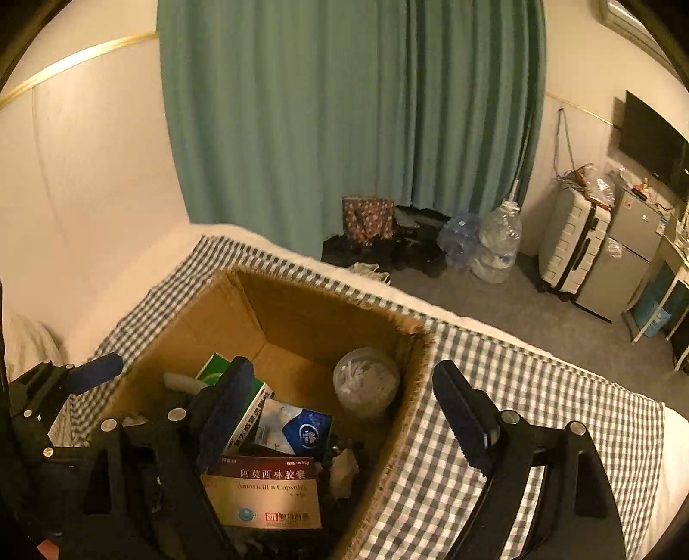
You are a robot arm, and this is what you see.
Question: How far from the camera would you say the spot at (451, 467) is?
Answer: 22.7 cm.

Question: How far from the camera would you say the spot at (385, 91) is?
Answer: 122.6 cm.

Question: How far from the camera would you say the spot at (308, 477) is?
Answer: 18.5 cm.

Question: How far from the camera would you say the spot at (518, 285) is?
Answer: 129.7 cm.

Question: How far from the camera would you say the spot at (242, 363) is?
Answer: 10.5 cm.

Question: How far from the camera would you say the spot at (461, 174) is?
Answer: 157.4 cm.

